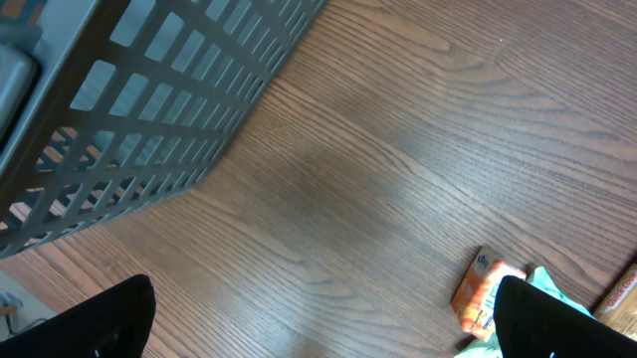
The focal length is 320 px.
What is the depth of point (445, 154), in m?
0.343
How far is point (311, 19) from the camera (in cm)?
34.5
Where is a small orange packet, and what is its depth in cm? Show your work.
Location: (474, 298)
Edges: (463, 330), (503, 262)
Size in the image = √((503 − 463)² + (330 − 262)²) = 79 px
True size ≈ 7.4 cm
Distance from the camera = focal length × true size ÷ size in the image = 320 × 7.4 ÷ 79 = 30.0 cm
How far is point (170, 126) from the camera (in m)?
0.228
